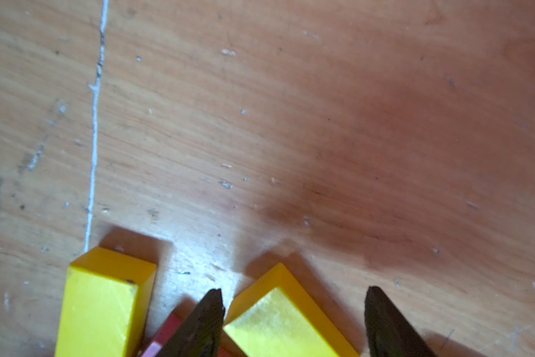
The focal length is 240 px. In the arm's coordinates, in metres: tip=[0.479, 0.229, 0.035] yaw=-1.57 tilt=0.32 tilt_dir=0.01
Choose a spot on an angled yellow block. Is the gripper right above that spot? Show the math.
Angled yellow block: pixel (286, 335)
Going straight down, the gripper lands at: (298, 293)
Error right in the picture: about -0.005 m
Error up in the picture: about -0.016 m
Picture right, in the arm's axes = (cos(yaw), sin(yaw)) = (cos(-1.57), sin(-1.57)) = (0.001, -1.000)
Picture up, in the arm's axes = (-sin(yaw), cos(yaw)) = (1.000, 0.001)
Move = error right * picture right + error up * picture up = -0.005 * (0.001, -1.000) + (-0.016) * (1.000, 0.001) = (-0.016, 0.005) m
New position = tip + move = (0.479, 0.229) + (-0.016, 0.005) = (0.463, 0.234) m
Length of the move = sqrt((-0.016)^2 + 0.005^2) = 0.017 m
Lined up (within 0.02 m)? 0.017 < 0.02, so yes
